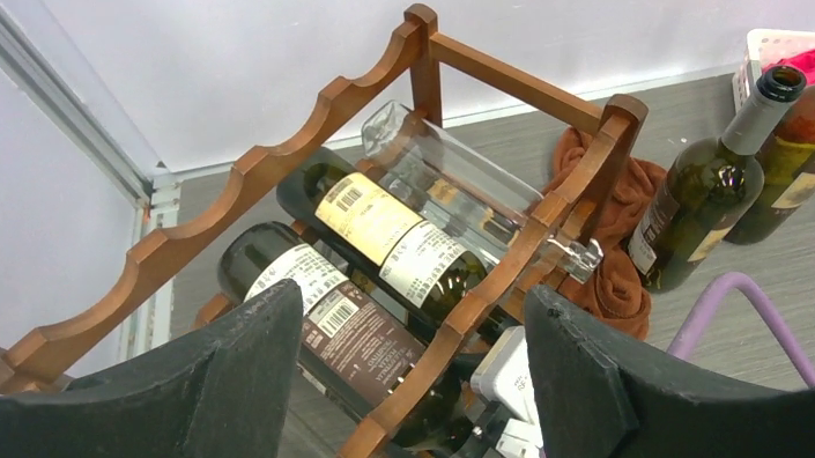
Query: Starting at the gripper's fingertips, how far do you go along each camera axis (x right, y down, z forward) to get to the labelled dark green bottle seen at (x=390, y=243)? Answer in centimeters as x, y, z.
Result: (-2.2, -0.8, 26.7)
